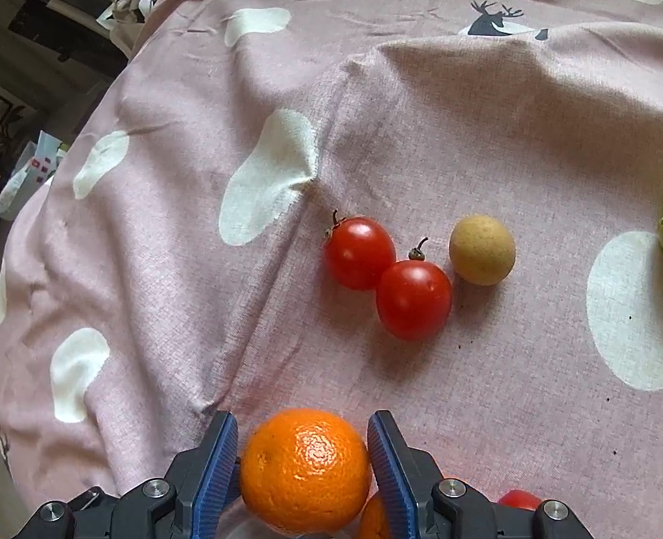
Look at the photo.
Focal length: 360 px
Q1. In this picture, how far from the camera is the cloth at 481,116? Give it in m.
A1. 0.150 meters.

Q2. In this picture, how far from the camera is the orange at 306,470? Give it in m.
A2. 0.095 meters.

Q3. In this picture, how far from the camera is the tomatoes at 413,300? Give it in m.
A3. 0.122 meters.

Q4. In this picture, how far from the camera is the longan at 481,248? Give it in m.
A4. 0.124 meters.

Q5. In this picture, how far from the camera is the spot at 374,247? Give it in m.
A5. 0.134 meters.

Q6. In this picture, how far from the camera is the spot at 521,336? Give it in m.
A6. 0.126 meters.

